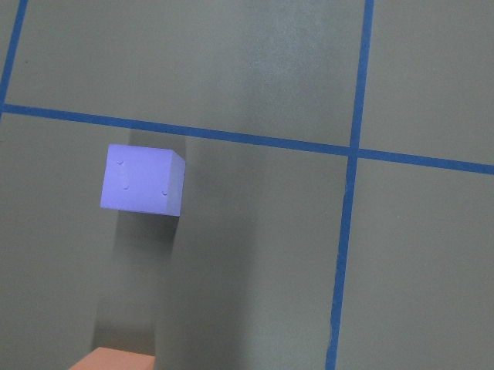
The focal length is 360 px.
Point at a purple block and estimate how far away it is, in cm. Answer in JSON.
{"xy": [143, 181], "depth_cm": 32.9}
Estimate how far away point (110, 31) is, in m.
0.414
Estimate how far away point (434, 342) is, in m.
0.362
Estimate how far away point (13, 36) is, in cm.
41.7
